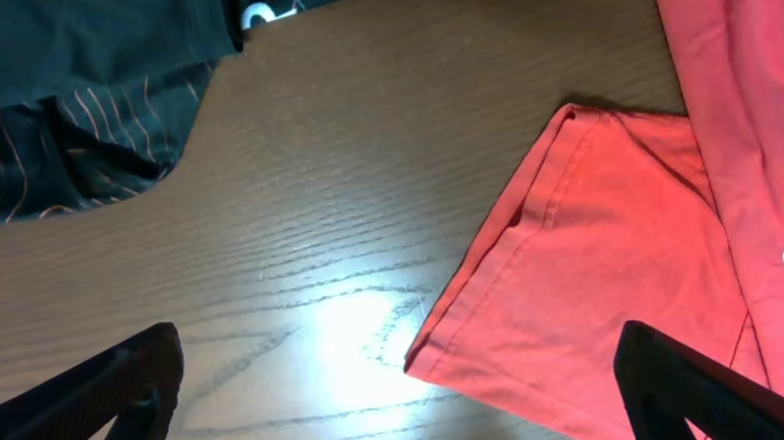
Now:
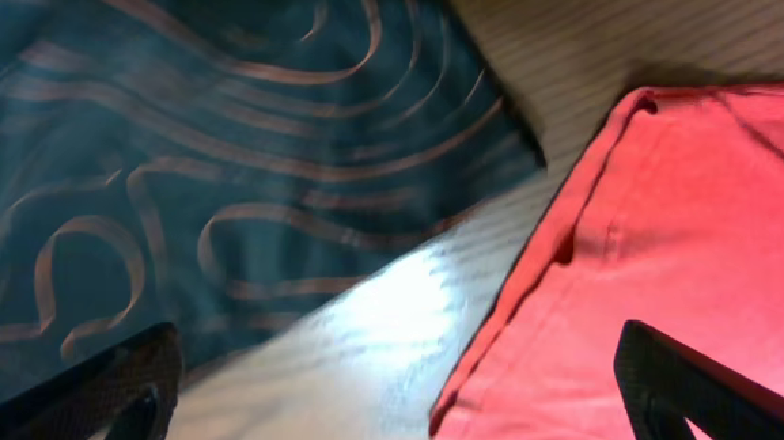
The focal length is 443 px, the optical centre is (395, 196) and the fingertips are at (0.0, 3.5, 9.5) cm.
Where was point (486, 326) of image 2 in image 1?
[456, 276]
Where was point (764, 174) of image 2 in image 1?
[651, 176]
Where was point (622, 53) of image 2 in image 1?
[557, 83]
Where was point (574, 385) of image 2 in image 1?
[521, 336]
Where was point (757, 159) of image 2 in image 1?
[646, 164]
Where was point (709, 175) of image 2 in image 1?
[615, 172]
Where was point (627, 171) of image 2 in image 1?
[559, 163]
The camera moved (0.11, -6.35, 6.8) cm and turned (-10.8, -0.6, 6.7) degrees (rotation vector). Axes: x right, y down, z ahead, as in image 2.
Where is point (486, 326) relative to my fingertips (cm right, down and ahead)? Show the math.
Match in image 1: (456, 276)
Lens distortion: small
Without the rotation = (456, 276) rotated by (10.8, 0.6, -6.7) degrees = (464, 184)
Shift in y = 184 - 326 = -142 px
Pixels from centre = 184 - 196 = -12 px
Depth = (focal length × move down - pixels from centre × move ahead) / shift = (443 × (-6.35) - (-12) × 6.8) / (-142) = (-2813.05 - (-81.6)) / (-142) = -2731.45 / (-142) = 19.2 cm
Right of the camera = (x - centre x) × depth / focal length = (486 - 395) × 19.2 / 443 = 3.9 cm
Down from the camera = (y - centre y) × depth / focal length = (326 - 196) × 19.2 / 443 = 5.6 cm
From the fingertips = (right, down, depth) - fingertips = (3.9, 5.6, 19.2) - (0.0, 3.5, 9.5) = (3.9, 2.1, 9.7) cm
Would the fingertips close on that exact spot? no
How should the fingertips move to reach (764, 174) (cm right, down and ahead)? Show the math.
Match in image 1: (651, 176)
Lens distortion: small
Without the rotation = (651, 176) rotated by (10.8, 0.6, -6.7) degrees = (657, 59)
Shift in y = 59 - 174 = -115 px
Pixels from centre = 59 - 196 = -137 px
Depth = (focal length × move down - pixels from centre × move ahead) / shift = (443 × (-6.35) - (-137) × 6.8) / (-115) = (-2813.05 - (-931.6)) / (-115) = -1881.45 / (-115) = 16.4 cm
Right of the camera ≈ 13.9 cm
Down from the camera ≈ -0.8 cm
From the fingertips = (right, down, depth) - fingertips = (13.9, -0.8, 16.4) - (0.0, 3.5, 9.5) = (13.9, -4.3, 6.9) cm
Would the fingertips close on that exact spot? no
